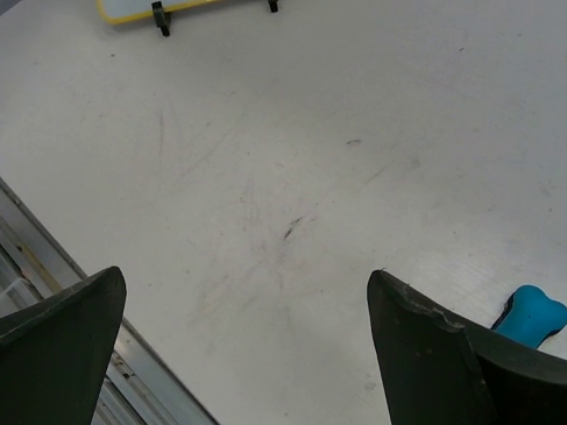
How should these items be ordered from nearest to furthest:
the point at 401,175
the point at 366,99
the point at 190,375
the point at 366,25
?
the point at 190,375, the point at 401,175, the point at 366,99, the point at 366,25

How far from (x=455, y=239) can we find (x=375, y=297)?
0.914ft

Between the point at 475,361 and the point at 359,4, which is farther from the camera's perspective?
the point at 359,4

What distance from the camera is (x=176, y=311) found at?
1.323 ft

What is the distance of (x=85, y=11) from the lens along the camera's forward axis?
661 mm

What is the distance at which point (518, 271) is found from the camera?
371 mm

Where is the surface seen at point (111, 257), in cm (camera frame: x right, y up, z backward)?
(-17.1, -4.5, -44.3)

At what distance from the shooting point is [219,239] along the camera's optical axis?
1.420 ft

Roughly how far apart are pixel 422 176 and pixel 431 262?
0.087 metres

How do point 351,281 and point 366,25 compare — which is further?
point 366,25

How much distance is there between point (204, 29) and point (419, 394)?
0.577 metres

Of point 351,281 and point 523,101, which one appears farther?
point 523,101

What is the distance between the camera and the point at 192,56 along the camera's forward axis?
1.867ft

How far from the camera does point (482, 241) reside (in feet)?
1.277

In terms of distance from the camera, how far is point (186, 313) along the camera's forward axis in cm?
40.0

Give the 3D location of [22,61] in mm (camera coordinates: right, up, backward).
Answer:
(-368, 214, -631)

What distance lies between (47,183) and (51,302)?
458 mm

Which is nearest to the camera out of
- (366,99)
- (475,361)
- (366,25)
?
(475,361)

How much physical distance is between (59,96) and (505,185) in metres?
0.528

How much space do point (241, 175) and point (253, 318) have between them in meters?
0.151

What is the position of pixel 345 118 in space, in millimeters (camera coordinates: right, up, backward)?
(64, 97, -479)

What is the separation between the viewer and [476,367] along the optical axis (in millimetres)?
76

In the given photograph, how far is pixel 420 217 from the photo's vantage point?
410 mm
